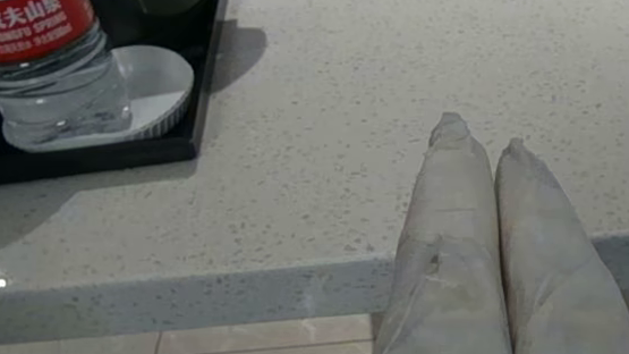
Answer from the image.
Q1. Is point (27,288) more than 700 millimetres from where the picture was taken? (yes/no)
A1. No

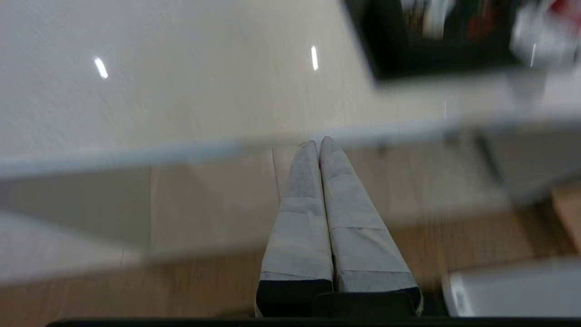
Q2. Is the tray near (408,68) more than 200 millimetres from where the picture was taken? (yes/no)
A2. Yes

